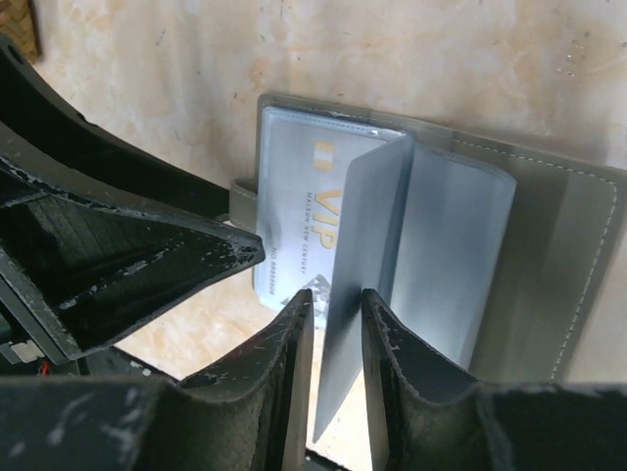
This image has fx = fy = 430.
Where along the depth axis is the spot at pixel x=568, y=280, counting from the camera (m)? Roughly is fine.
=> From where the picture was taken, the spot at pixel x=568, y=280 is about 0.14 m away.
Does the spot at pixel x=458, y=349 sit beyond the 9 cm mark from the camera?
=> Yep.
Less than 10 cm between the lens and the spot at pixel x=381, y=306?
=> Nope.
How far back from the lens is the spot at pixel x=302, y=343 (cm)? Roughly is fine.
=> From the viewpoint of this photo, the spot at pixel x=302, y=343 is 12 cm away.
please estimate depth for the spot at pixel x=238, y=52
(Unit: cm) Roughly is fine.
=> The distance between the lens and the spot at pixel x=238, y=52 is 21 cm.
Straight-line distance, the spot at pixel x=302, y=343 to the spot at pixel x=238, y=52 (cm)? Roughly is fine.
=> Taking depth into account, the spot at pixel x=302, y=343 and the spot at pixel x=238, y=52 are 15 cm apart.
